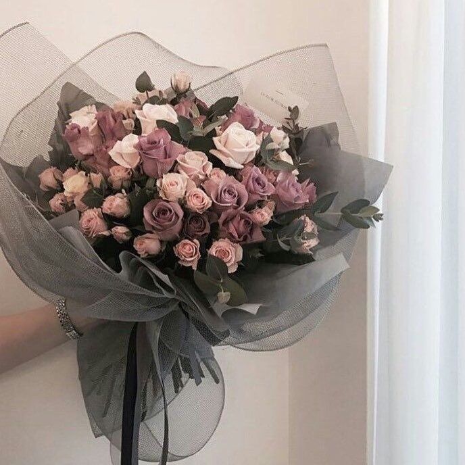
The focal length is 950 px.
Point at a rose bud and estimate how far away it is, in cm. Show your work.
Location: (147, 245)
Opposite edges: (134, 244), (161, 246)
Size in pixels = sqrt((161 - 134)**2 + (246 - 244)**2) = 27 px
Actual size ~ 3.3 cm
Distance = focal length * actual size / size in pixels = 950 * 3.3 / 27 = 116.1 cm
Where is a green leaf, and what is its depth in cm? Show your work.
Location: (223, 106)
Opposite edges: (208, 114), (238, 97)
Size in pixels = sqrt((238 - 208)**2 + (114 - 97)**2) = 34 px
Actual size ~ 4.5 cm
Distance = focal length * actual size / size in pixels = 950 * 4.5 / 34 = 125.7 cm
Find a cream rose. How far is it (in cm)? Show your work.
Location: (235, 146)
Opposite edges: (215, 155), (255, 136)
Size in pixels = sqrt((255 - 215)**2 + (155 - 136)**2) = 44 px
Actual size ~ 5.5 cm
Distance = focal length * actual size / size in pixels = 950 * 5.5 / 44 = 118.8 cm
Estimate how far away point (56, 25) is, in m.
1.448
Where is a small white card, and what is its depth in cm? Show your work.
Location: (272, 98)
Opposite edges: (246, 88), (305, 110)
Size in pixels = sqrt((305 - 246)**2 + (110 - 88)**2) = 63 px
Actual size ~ 8.7 cm
Distance = focal length * actual size / size in pixels = 950 * 8.7 / 63 = 131.2 cm
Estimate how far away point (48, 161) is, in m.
1.249
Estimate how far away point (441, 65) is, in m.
1.202
